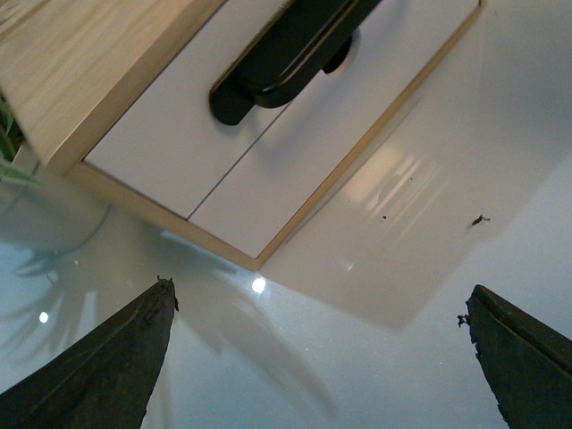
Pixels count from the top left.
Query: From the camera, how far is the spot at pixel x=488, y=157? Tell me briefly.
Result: Approximately 30 centimeters.
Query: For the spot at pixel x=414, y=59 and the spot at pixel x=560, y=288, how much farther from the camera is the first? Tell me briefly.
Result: 8 centimeters more distance.
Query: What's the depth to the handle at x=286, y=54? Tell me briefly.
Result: Close to 20 centimeters.
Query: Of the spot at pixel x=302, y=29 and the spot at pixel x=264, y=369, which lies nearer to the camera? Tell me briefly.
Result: Going with the spot at pixel x=302, y=29.
